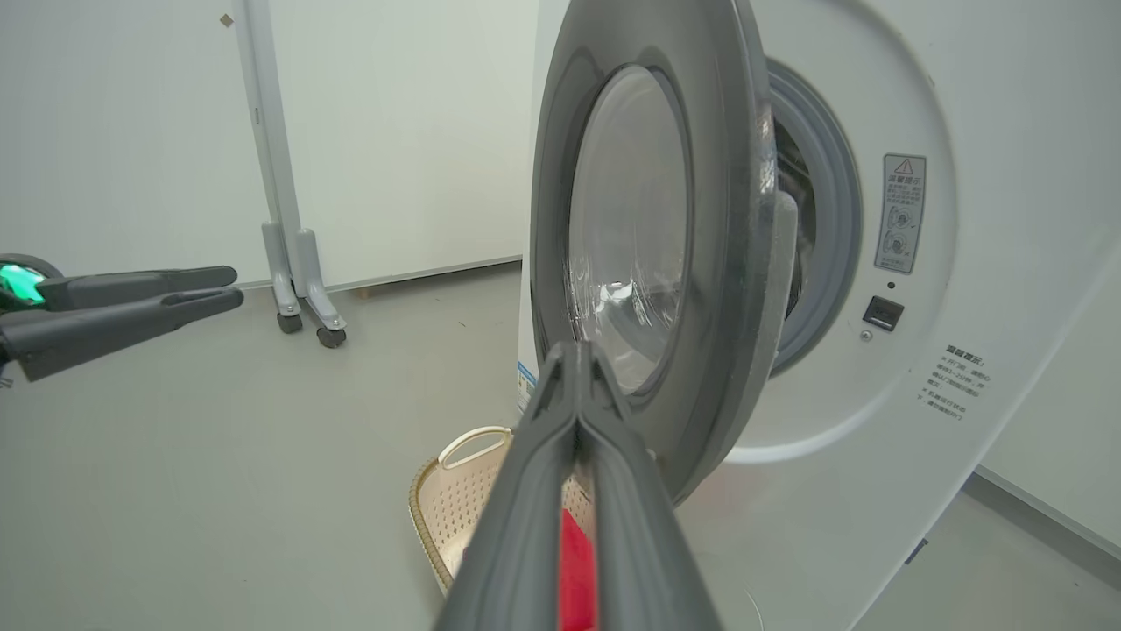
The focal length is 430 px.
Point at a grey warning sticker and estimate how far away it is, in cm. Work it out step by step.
Location: (903, 214)
Endpoints: (895, 271), (907, 155)
Size in pixels = sqrt((907 - 895)^2 + (271 - 155)^2) = 117 px
Actual size ≈ 6.6 cm
Depth = focal length * actual size / size in pixels = 430 * 6.6 / 117 = 24.3 cm
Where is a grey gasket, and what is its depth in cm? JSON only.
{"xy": [828, 219], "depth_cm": 27.9}
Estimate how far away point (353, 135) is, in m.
0.969
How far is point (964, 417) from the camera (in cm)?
24.1
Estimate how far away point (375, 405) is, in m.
0.817
